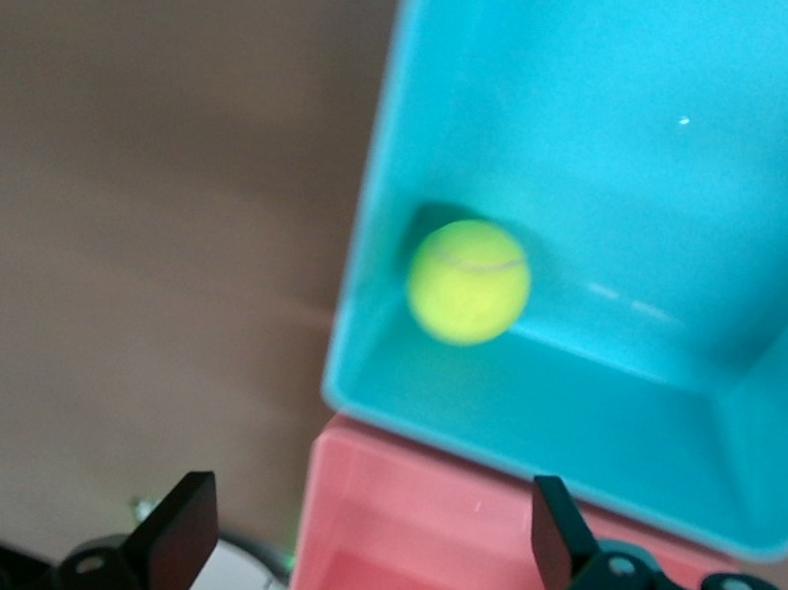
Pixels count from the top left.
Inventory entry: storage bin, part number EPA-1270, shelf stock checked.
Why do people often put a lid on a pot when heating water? A lid traps heat and steam, so the water boils faster.
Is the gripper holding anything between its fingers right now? No, the gripper's fingers are open and don't appear to be holding anything.
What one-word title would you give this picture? Tennis
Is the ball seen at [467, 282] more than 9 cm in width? no
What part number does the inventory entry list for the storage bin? EPA-1270
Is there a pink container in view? Yes, part of a pink container is visible at the bottom of the photo.
